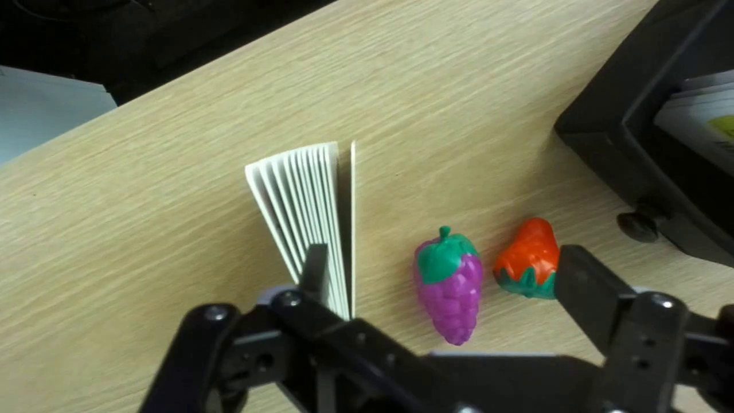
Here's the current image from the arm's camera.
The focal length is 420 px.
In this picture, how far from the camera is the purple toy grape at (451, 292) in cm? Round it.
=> About 25 centimeters
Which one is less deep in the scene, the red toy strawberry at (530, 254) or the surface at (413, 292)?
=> The red toy strawberry at (530, 254)
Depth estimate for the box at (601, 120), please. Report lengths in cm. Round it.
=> About 23 centimeters
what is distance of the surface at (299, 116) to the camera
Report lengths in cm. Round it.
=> About 27 centimeters
